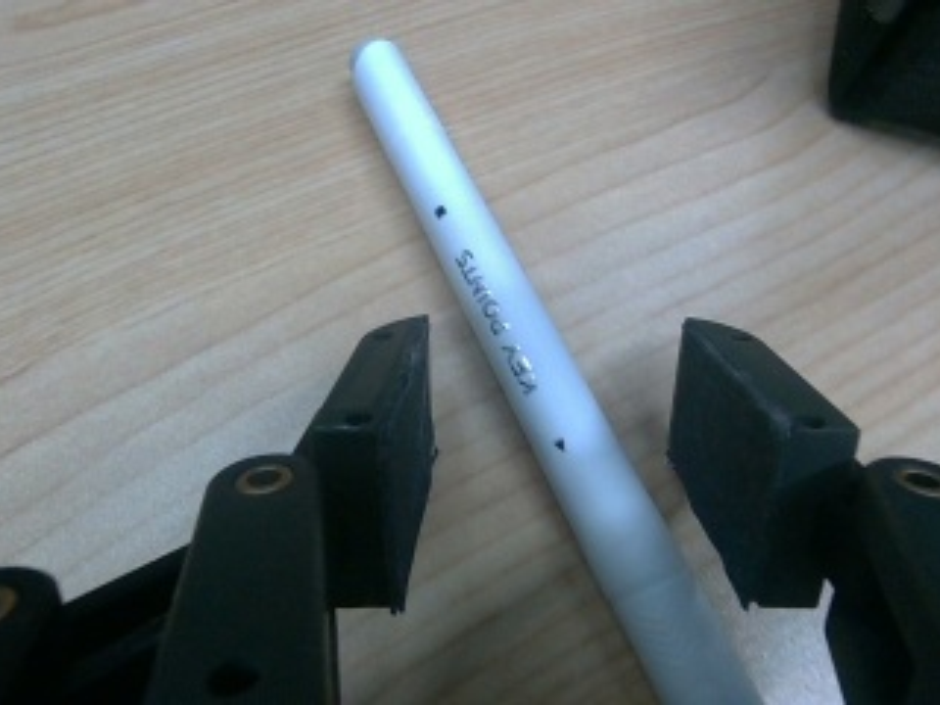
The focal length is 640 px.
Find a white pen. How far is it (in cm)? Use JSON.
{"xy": [671, 624], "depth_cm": 8.0}
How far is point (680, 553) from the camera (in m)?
0.09
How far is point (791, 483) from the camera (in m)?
0.07
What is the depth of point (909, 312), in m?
0.12
